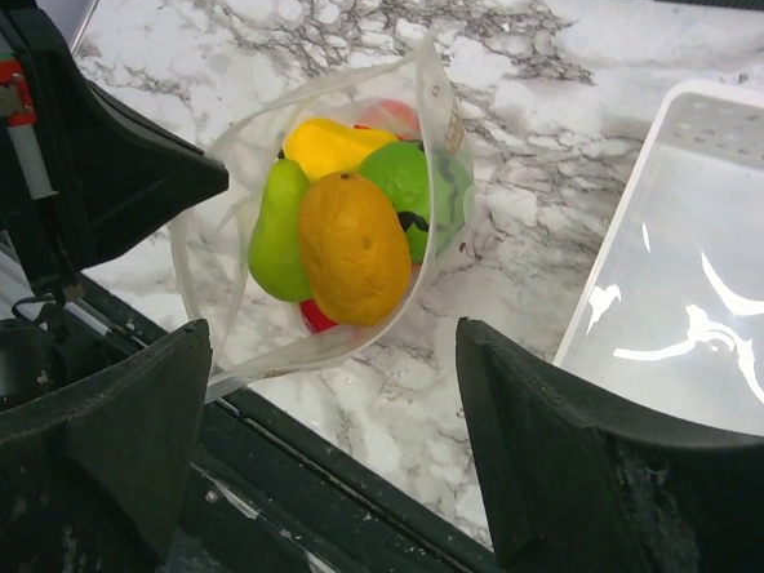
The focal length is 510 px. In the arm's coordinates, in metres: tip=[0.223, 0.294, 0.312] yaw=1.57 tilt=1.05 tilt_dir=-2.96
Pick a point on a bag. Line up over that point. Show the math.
Bag: at (423, 98)
Spot straight below the gripper: (458, 339)
Offset right in the image ≈ 0.015 m, ignoring height (the point only appears left of the landing spot because of the viewpoint)
Offset up in the image ≈ 0.108 m
Image right, in the arm's axes = (cos(yaw), sin(yaw)) = (cos(1.57), sin(1.57)) = (0.001, 1.000)
Image up, in the arm's axes = (-sin(yaw), cos(yaw)) = (-1.000, 0.001)
Move = offset right * image right + offset up * image up = 0.015 * (0.001, 1.000) + 0.108 * (-1.000, 0.001) = (-0.108, 0.015) m
Target = tip + move = (0.223, 0.294) + (-0.108, 0.015) = (0.115, 0.309) m
Length of the move = sqrt((-0.108)^2 + 0.015^2) = 0.109 m
Lined up to begin with (within 0.02 m)? 0.109 >= 0.02, so no
